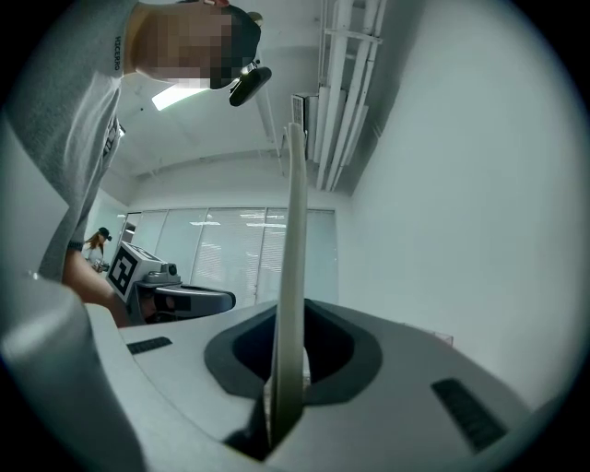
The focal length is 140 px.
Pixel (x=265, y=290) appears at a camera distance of 5.5 feet.
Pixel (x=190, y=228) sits 6.7 feet from the camera.
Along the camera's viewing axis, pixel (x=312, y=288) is 5.6 feet out.
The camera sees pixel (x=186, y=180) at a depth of 8.0 feet.
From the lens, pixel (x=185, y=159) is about 8.1 feet away.
